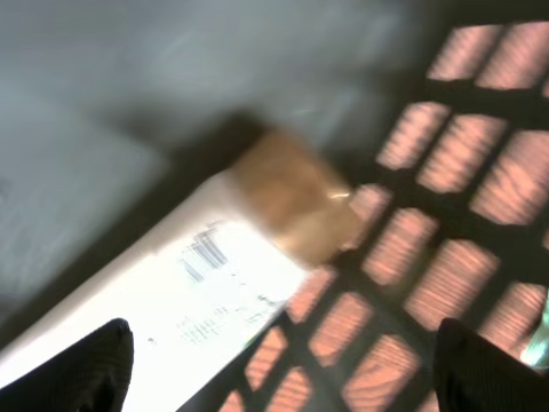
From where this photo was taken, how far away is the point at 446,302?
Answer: 24.2 cm
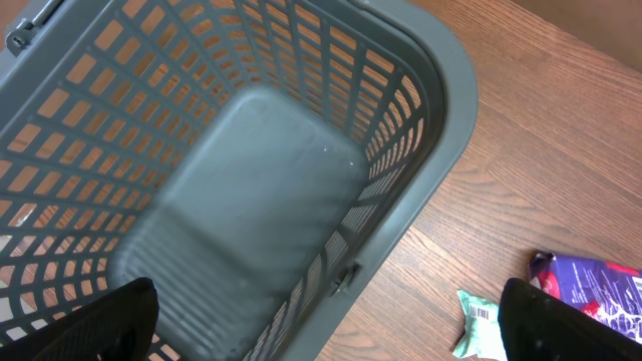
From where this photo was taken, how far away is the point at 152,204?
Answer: 47.4 cm
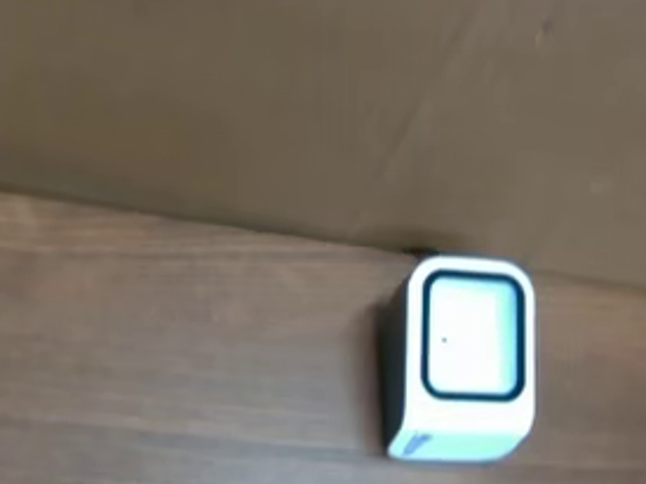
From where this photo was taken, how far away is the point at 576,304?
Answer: 62.9 cm
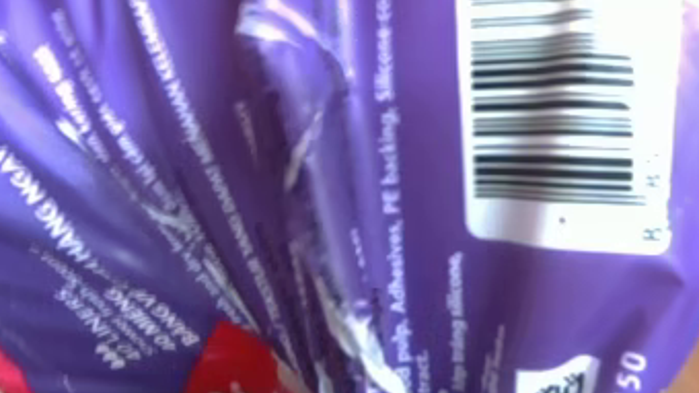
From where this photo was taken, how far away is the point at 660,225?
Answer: 5.7 cm
